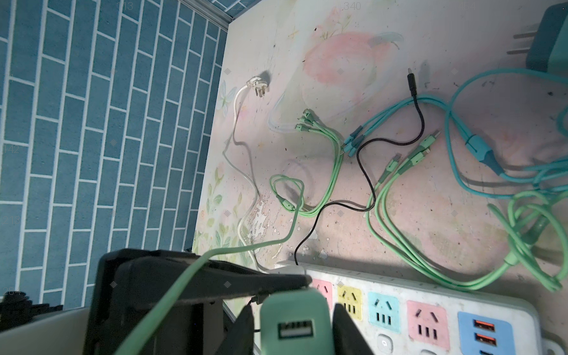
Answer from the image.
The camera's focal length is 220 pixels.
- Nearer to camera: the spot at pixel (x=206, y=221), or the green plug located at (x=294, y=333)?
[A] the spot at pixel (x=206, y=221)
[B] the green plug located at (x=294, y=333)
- B
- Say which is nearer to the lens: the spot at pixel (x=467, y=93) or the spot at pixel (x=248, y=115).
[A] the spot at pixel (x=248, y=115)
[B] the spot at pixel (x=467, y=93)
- B
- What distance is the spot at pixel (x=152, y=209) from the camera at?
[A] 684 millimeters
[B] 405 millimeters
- A
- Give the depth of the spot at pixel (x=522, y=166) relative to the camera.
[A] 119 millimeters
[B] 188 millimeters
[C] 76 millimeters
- B
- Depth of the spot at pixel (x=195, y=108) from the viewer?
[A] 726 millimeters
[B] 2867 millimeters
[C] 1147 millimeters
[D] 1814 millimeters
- A
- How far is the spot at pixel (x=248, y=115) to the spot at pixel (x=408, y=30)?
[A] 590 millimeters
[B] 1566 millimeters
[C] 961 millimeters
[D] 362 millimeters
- D
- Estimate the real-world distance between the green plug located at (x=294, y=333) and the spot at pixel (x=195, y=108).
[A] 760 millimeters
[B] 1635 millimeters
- A
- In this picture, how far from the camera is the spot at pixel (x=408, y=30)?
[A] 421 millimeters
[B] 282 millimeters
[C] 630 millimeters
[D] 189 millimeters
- B
